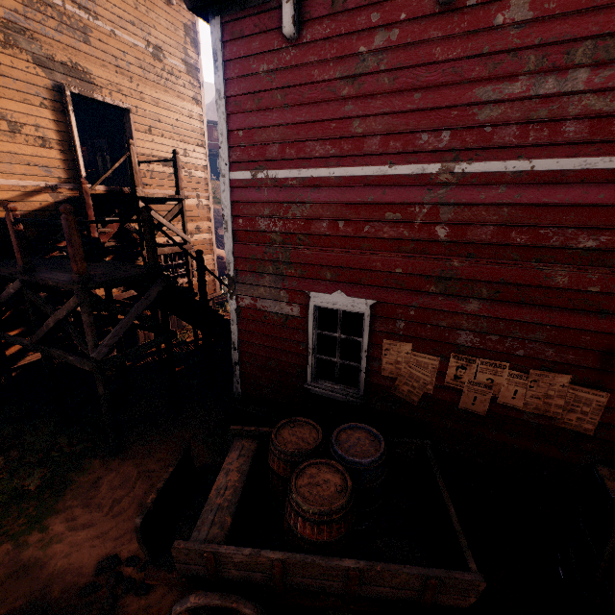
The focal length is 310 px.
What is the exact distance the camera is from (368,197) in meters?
3.95

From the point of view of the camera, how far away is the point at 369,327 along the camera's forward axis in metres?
4.42

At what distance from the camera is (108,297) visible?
6949 mm

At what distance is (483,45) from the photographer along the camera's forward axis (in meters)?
3.08

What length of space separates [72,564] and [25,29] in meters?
10.3

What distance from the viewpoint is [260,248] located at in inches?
191

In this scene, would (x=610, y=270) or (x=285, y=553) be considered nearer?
(x=285, y=553)

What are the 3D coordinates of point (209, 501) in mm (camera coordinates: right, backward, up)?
(-1067, -3330, -2097)

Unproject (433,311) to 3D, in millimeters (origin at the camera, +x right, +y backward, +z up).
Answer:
(1643, -3998, -56)

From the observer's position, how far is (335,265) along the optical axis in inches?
173

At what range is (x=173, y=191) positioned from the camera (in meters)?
10.7

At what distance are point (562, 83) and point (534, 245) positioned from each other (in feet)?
4.98

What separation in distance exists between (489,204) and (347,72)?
228 centimetres

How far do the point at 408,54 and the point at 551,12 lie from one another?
1.25 metres

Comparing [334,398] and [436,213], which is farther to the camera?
[334,398]

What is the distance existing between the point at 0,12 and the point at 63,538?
391 inches

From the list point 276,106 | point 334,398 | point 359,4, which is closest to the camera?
point 359,4

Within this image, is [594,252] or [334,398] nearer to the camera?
[594,252]

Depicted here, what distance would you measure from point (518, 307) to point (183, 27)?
13.0 meters

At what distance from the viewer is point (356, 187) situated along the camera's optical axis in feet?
13.1

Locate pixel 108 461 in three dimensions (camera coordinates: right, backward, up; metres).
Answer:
(-3.74, -5.77, -2.89)

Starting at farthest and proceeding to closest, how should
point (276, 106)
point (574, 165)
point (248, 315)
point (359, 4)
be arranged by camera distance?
point (248, 315)
point (276, 106)
point (359, 4)
point (574, 165)

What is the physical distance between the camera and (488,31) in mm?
3047
